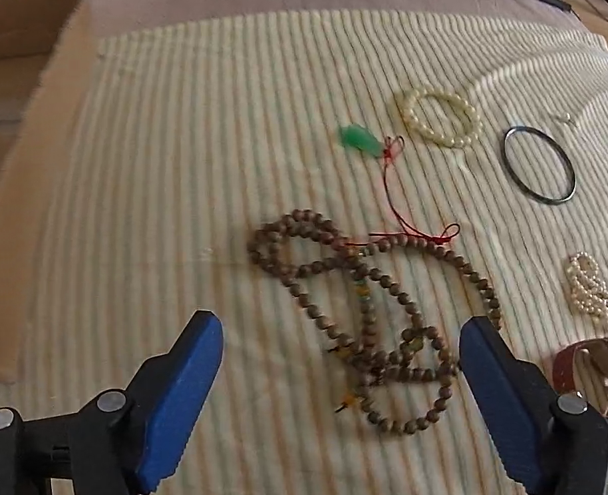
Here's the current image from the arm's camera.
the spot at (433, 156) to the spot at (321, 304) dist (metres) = 0.126
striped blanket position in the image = (229, 140)
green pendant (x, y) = (359, 138)
